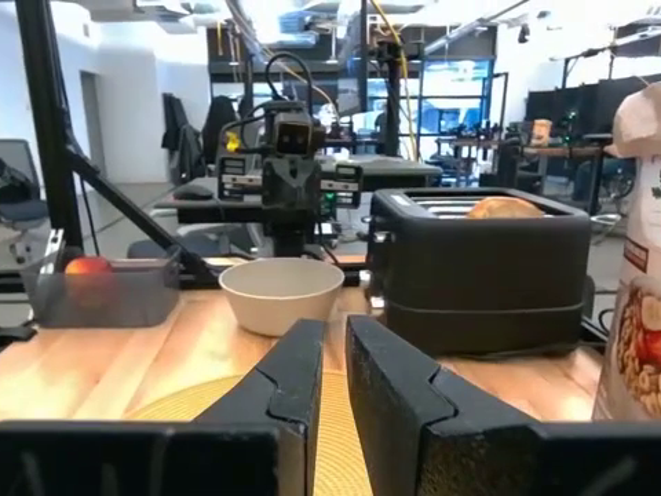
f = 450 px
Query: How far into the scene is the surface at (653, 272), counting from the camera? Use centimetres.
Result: Close to 29.4 centimetres.
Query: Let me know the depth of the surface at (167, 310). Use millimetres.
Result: Looks like 618 millimetres.
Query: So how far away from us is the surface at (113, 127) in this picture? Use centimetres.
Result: It's roughly 566.4 centimetres from the lens.
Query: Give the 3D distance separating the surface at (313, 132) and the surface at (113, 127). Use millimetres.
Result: My estimate is 5997 millimetres.
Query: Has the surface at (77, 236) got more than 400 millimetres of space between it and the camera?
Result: Yes
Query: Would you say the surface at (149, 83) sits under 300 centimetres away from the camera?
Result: No
